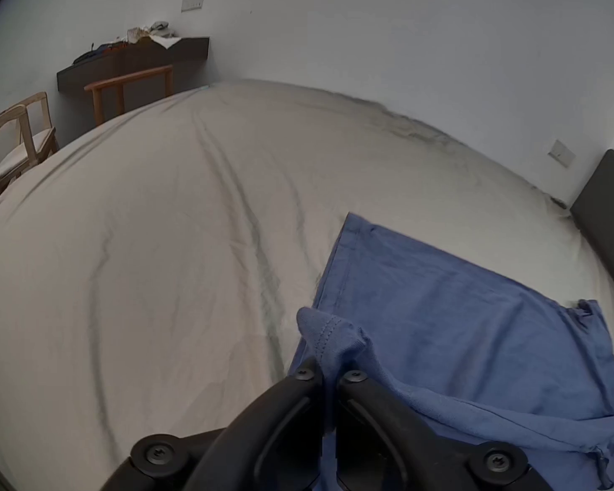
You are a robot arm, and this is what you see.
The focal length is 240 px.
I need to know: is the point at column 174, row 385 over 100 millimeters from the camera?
Yes.
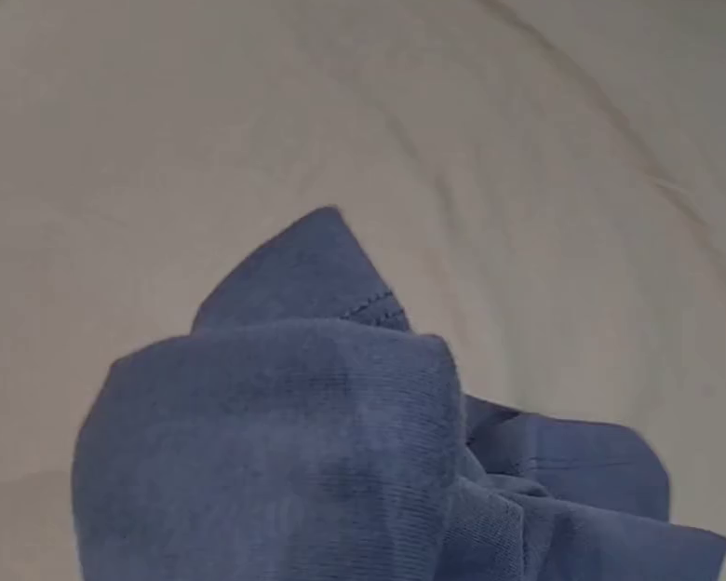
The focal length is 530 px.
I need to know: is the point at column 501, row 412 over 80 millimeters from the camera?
Yes.
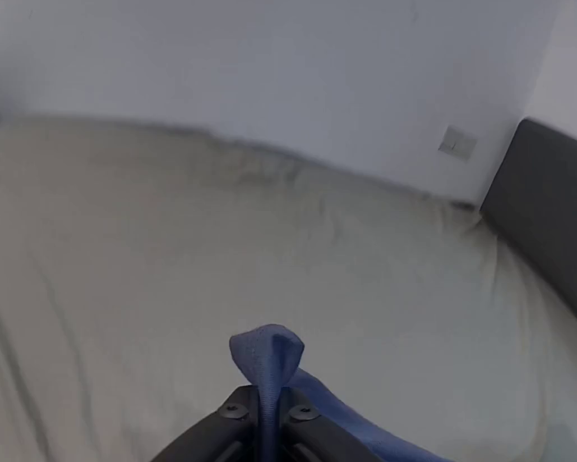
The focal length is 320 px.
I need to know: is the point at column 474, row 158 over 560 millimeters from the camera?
Yes.
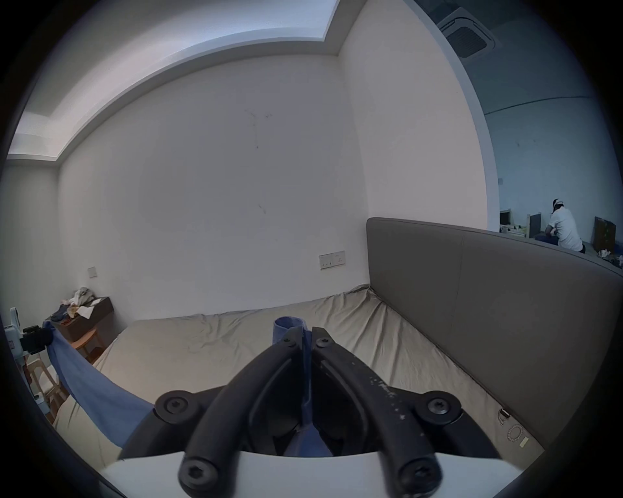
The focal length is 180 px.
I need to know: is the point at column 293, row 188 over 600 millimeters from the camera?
Yes.
